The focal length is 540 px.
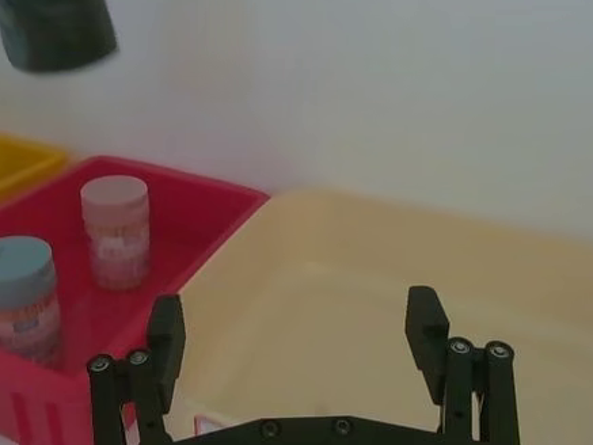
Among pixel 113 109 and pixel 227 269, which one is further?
pixel 113 109

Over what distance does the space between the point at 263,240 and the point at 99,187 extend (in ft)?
0.434

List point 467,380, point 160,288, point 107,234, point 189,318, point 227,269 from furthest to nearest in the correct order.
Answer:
1. point 160,288
2. point 107,234
3. point 227,269
4. point 189,318
5. point 467,380

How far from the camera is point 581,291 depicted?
1.334 ft

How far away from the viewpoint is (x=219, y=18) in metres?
0.409

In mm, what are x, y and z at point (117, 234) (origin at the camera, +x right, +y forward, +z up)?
(-134, 394, -9)

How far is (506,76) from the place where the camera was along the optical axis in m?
0.370

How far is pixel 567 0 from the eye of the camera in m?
0.340

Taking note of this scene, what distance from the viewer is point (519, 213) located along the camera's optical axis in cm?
41.1

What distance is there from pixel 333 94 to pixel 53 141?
28.5cm

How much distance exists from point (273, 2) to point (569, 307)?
321mm

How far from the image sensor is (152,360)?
14.8 centimetres

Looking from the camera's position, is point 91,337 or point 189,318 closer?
point 189,318

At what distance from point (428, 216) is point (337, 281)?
0.095 metres

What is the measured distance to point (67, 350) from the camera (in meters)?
0.362

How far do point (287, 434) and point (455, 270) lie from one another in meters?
0.345

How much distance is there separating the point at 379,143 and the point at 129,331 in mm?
236

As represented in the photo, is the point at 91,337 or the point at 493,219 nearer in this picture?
the point at 91,337

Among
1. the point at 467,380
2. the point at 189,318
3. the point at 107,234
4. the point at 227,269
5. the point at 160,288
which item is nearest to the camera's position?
the point at 467,380

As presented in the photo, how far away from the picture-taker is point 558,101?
36.9cm

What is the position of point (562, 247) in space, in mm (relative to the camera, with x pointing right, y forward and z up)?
(194, 399, -18)

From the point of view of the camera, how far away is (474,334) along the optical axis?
0.416 m

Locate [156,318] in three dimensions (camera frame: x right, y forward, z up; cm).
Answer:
(-4.2, 16.0, -2.9)
